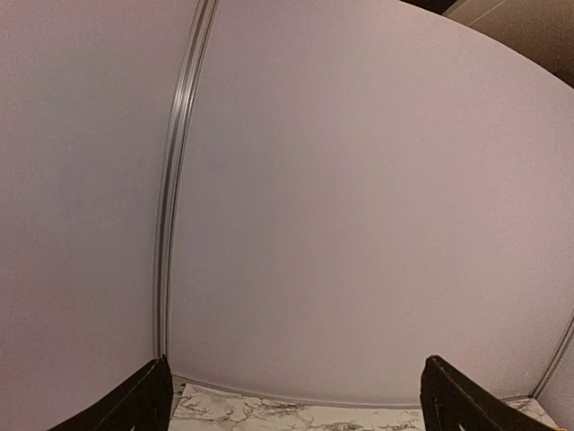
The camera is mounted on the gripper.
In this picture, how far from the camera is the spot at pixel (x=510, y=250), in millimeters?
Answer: 602 mm.
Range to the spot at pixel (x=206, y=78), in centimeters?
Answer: 51.2 cm.
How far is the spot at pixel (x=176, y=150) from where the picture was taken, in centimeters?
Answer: 52.4 cm.
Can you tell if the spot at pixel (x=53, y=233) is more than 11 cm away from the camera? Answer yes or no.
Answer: Yes.
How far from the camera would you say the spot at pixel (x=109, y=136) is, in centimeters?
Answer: 32.4 cm.
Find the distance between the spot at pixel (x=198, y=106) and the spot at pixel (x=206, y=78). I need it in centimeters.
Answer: 5.6 cm.
